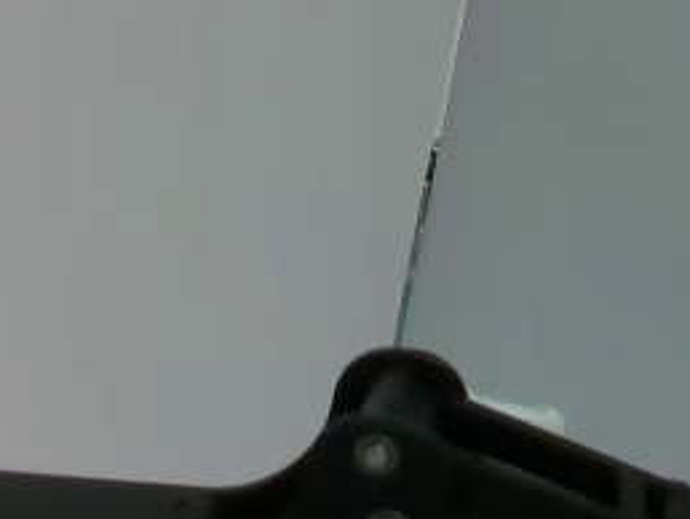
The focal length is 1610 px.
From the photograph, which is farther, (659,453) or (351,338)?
(351,338)

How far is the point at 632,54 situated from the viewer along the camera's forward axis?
72.9 centimetres

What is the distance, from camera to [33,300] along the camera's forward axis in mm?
772

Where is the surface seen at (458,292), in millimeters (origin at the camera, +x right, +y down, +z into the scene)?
(58, 17, 825)

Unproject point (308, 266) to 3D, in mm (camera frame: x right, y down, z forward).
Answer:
(-18, 3, 834)

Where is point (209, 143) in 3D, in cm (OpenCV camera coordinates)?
(-6.6, -5.7, 79.9)

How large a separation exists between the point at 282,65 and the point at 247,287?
112mm

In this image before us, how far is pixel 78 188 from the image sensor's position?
773 mm

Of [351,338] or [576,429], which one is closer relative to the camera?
[576,429]

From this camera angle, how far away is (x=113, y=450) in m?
0.80

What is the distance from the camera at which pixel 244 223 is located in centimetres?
81.4

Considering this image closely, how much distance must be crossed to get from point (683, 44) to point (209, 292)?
0.27 meters

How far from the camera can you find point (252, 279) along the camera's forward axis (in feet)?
2.69

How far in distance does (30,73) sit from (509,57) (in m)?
0.23

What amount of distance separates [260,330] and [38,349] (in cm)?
11.0

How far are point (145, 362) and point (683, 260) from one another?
0.891 ft

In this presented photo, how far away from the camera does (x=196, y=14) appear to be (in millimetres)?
785

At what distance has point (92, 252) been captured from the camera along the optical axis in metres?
0.78

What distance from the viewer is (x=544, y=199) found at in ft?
2.54

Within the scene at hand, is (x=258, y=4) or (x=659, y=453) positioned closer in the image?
(x=659, y=453)

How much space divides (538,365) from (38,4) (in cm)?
28.3
